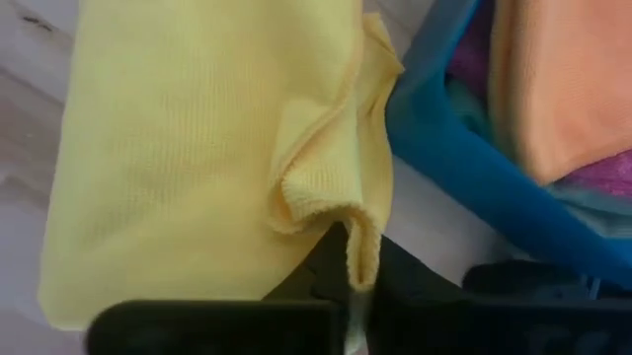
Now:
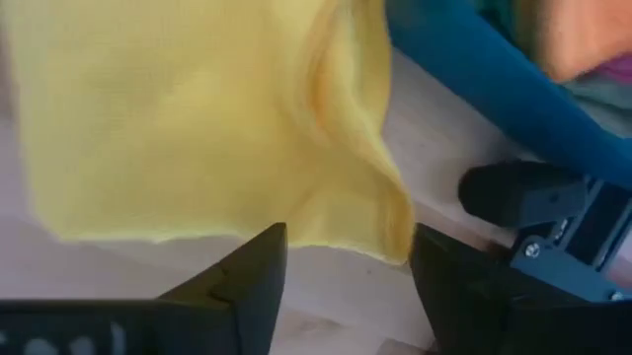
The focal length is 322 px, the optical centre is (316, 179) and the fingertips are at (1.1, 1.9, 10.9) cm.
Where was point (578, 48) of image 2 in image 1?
[550, 159]
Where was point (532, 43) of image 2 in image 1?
[513, 154]
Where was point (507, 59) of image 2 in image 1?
[496, 165]
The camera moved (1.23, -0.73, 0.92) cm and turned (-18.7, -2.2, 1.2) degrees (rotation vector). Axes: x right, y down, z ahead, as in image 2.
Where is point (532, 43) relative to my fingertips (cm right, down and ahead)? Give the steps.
Same point in image 1: (513, 154)
Lens distortion: small
Corrected for the turn = (513, 154) rotated by (18.7, 2.2, -1.2) degrees = (547, 34)
Parallax in x = 547 - 532 = 15 px
Pixels from centre = 547 - 316 = 231 px
Depth = (focal length × move right - pixels from centre × move ahead) / parallax = (322 × 1.23 - 231 × 0.92) / 15 = (396.06 - 212.52) / 15 = 183.54 / 15 = 12.2 cm
Right of the camera = (x - centre x) × depth / focal length = (532 - 316) × 12.2 / 322 = 8.2 cm
Down from the camera = (y - centre y) × depth / focal length = (43 - 179) × 12.2 / 322 = -5.2 cm
Offset = (right, down, depth) - fingertips = (8.2, -5.2, 12.2) - (1.1, 1.9, 10.9) = (7.1, -7.1, 1.3) cm
Between the fingers? no
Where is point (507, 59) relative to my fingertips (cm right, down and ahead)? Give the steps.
Same point in image 1: (496, 165)
Lens distortion: small
Corrected for the turn = (496, 165) rotated by (18.7, 2.2, -1.2) degrees = (525, 48)
Parallax in x = 525 - 507 = 18 px
Pixels from centre = 525 - 316 = 209 px
Depth = (focal length × move right - pixels from centre × move ahead) / parallax = (322 × 1.23 - 209 × 0.92) / 18 = (396.06 - 192.28) / 18 = 203.78 / 18 = 11.3 cm
Right of the camera = (x - centre x) × depth / focal length = (507 - 316) × 11.3 / 322 = 6.7 cm
Down from the camera = (y - centre y) × depth / focal length = (59 - 179) × 11.3 / 322 = -4.2 cm
Offset = (right, down, depth) - fingertips = (6.7, -4.2, 11.3) - (1.1, 1.9, 10.9) = (5.6, -6.1, 0.4) cm
Between the fingers? no
